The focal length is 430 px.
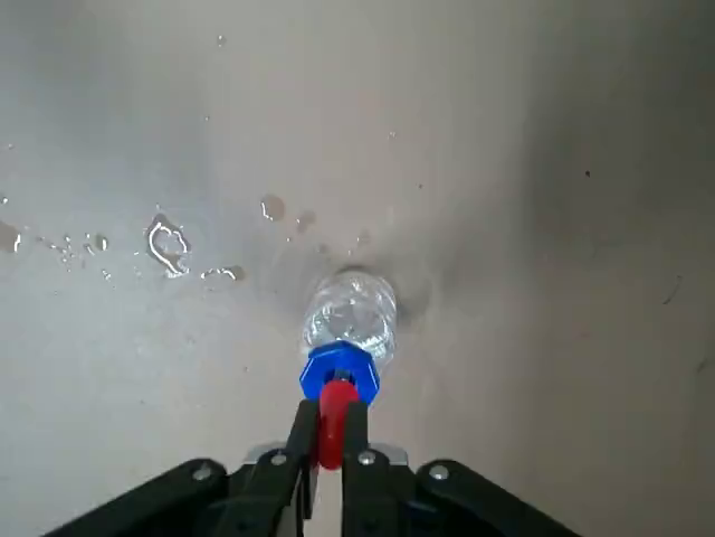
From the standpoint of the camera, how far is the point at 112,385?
32.9 centimetres

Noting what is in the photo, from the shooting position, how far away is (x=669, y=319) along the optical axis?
28.4 cm

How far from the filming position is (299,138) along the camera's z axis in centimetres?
27.3

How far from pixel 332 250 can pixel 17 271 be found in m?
0.231

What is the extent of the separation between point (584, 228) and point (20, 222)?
0.382m

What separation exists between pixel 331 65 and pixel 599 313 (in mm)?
235

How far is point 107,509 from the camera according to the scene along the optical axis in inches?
3.56

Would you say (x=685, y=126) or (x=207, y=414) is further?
(x=207, y=414)

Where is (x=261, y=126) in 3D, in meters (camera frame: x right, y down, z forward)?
(-0.061, -0.091, 0.273)

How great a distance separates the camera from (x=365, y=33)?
0.835ft

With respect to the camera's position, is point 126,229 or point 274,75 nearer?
point 274,75

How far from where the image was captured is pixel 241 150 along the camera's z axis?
0.909 ft

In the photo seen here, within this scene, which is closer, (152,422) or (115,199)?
(115,199)

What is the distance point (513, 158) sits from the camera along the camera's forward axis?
0.266 m

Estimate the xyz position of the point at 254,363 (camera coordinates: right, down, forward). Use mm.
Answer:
(-76, 67, 315)

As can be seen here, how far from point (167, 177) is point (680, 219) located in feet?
1.083

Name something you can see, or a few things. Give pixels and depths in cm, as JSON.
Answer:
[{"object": "dropper bottle", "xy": [350, 320], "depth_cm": 22.8}]

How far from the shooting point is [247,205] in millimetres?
286
